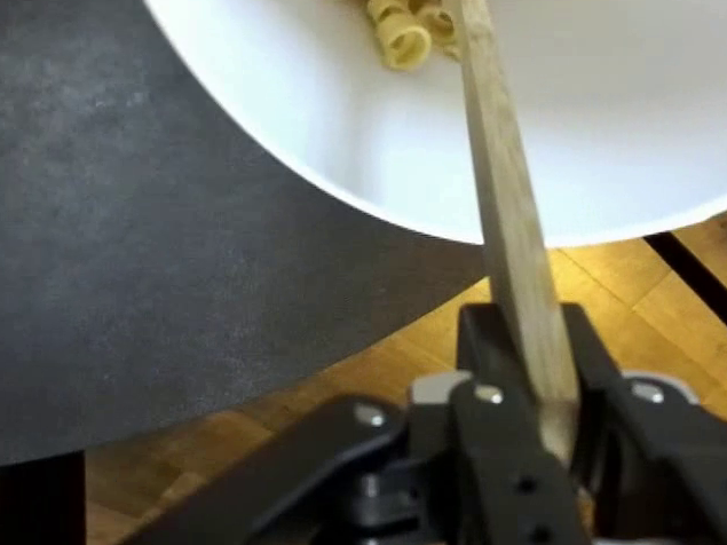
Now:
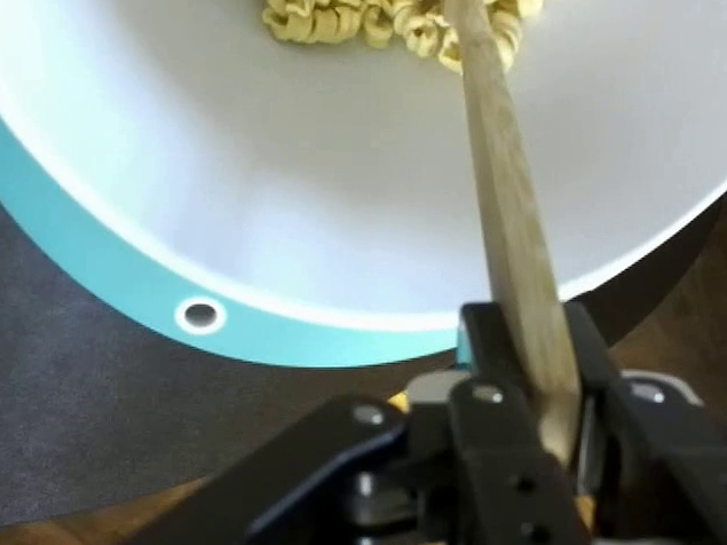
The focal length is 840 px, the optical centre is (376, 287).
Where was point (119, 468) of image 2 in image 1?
[318, 338]
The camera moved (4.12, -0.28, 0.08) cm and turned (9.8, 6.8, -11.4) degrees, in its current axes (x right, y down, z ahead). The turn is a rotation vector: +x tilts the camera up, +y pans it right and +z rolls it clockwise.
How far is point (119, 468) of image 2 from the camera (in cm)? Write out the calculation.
Same point in image 1: (318, 338)
Lens distortion: small
Corrected for the turn = (318, 338) rotated by (-9.8, -6.8, 11.4) degrees = (190, 463)
Parallax in x = 190 - 119 = 71 px
Pixels from centre = 190 - 376 = -186 px
Depth = (focal length · move right - pixels from centre · move ahead) / parallax = (840 · 4.12 - (-186) · 0.08) / 71 = (3460.8 - (-14.88)) / 71 = 3475.68 / 71 = 49.0 cm
